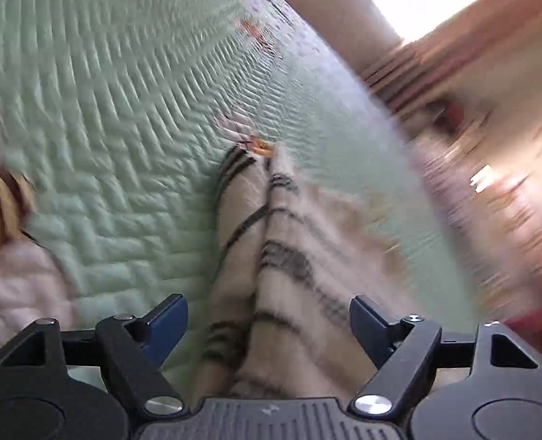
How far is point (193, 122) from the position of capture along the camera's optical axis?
0.988 ft

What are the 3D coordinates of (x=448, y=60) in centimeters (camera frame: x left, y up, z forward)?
(-127.6, 114.3, 215.2)

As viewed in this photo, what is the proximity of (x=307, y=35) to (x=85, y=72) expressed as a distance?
1.109 m

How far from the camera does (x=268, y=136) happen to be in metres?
0.410

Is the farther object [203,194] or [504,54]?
[504,54]

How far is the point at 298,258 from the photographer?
215 mm

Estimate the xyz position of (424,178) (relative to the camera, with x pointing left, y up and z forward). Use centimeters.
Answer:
(-68.3, 18.3, 148.4)

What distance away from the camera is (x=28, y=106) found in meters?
0.169

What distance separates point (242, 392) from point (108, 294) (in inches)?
3.13

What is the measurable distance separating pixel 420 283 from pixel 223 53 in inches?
19.43

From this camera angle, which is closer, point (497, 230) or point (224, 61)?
point (224, 61)

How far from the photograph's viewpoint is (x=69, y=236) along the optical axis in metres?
0.158

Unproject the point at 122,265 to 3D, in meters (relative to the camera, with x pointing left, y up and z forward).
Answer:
(0.078, -0.024, 0.176)

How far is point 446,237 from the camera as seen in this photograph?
1140 millimetres

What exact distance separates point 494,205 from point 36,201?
1.812 metres

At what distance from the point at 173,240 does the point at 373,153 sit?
0.716 metres

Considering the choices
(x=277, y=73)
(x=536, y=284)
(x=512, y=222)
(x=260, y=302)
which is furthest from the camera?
(x=512, y=222)

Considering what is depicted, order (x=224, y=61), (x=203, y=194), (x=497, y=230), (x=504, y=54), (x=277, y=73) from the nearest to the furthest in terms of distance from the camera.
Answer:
1. (x=203, y=194)
2. (x=224, y=61)
3. (x=277, y=73)
4. (x=497, y=230)
5. (x=504, y=54)

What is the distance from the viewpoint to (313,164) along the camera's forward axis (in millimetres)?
477

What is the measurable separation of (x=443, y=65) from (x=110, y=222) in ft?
8.675

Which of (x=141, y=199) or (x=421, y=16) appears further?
(x=421, y=16)

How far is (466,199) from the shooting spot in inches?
54.78

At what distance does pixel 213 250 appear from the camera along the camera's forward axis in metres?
0.238
